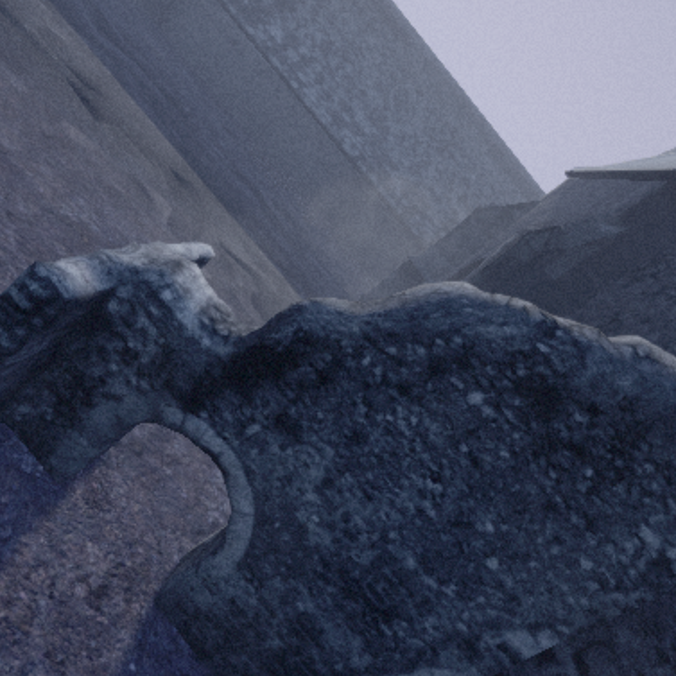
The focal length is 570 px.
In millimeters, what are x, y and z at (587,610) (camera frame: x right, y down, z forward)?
(1670, 1867, 4156)

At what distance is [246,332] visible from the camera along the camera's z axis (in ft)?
14.8

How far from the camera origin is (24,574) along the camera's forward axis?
383 centimetres

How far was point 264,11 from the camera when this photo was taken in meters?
26.1

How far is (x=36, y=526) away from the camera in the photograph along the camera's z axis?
4.16m

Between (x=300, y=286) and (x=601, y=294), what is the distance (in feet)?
25.3

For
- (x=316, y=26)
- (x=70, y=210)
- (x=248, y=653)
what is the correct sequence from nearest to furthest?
(x=248, y=653) < (x=70, y=210) < (x=316, y=26)

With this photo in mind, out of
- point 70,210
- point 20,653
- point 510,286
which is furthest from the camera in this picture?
point 510,286

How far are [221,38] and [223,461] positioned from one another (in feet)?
85.5

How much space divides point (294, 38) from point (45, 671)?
27985 mm

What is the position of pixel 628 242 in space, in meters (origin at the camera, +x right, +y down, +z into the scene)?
(5.72, -1.90, 12.43)

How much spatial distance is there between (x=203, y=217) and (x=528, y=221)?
31.4 feet

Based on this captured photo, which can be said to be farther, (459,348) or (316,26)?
(316,26)

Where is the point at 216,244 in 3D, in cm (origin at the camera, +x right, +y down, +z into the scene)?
(-269, -202, 1223)

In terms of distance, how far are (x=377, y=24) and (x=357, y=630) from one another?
30.9 metres

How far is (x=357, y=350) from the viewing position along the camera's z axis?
4.06 meters

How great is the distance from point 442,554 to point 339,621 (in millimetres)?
1000

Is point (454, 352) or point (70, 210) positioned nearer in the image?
point (454, 352)

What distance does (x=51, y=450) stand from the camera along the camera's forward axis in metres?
4.52

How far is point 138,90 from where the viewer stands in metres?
15.4

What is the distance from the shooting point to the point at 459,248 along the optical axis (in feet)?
63.3

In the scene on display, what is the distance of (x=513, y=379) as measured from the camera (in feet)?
12.9

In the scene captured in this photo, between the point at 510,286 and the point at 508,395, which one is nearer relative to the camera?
the point at 508,395
